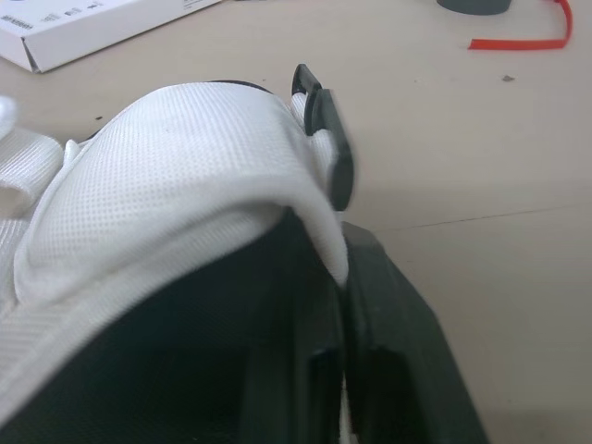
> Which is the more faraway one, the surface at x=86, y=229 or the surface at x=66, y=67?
Between the surface at x=86, y=229 and the surface at x=66, y=67, the greater distance from the camera belongs to the surface at x=66, y=67.
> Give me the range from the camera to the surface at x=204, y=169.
Seen from the camera, the surface at x=204, y=169 lies at a depth of 6.4 centimeters.
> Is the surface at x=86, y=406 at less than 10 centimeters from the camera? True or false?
true
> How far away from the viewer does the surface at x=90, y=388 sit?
From where the picture was taken, the surface at x=90, y=388 is about 6.4 centimeters away.
